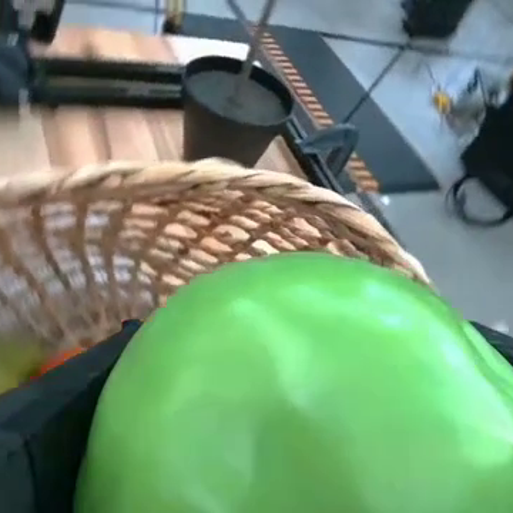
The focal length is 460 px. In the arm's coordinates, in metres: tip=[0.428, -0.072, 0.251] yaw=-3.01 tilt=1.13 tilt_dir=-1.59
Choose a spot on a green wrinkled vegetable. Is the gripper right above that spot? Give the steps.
Green wrinkled vegetable: at (308, 396)
Spot straight below the gripper: below the picture
Offset right in the picture ≈ -0.016 m
Offset up in the picture ≈ -0.032 m (as if seen from straight overhead; perspective puts the point's pixel above the landing spot)
Picture right, in the arm's axes = (cos(yaw), sin(yaw)) = (cos(-3.01), sin(-3.01)) = (-0.991, -0.131)
Picture up, in the arm's axes = (-sin(yaw), cos(yaw)) = (0.131, -0.991)
Move = offset right · picture right + offset up · picture up = -0.016 · (-0.991, -0.131) + (-0.032) · (0.131, -0.991) = (0.012, 0.034) m
New position = tip + move = (0.428, -0.072) + (0.012, 0.034) = (0.440, -0.038) m
Distance to move = √(0.012² + 0.034²) = 0.036 m
Lined up (within 0.02 m)? 0.036 ≥ 0.02, so no
